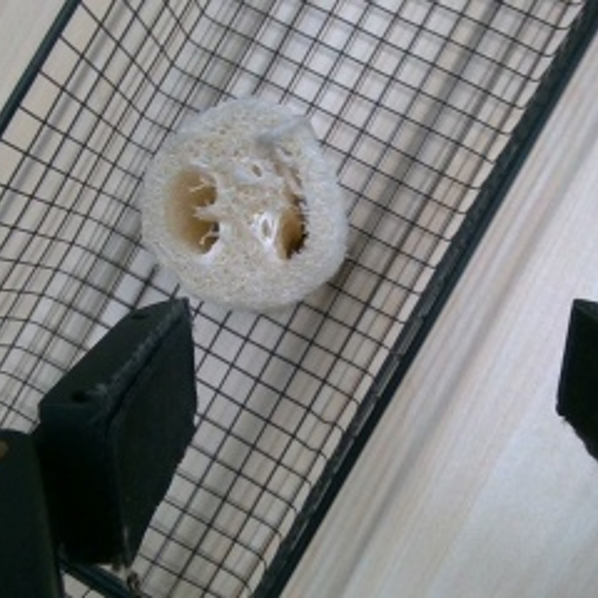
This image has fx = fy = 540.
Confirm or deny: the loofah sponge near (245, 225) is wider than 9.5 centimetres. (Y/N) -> N
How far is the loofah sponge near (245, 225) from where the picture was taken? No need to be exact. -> 16 centimetres
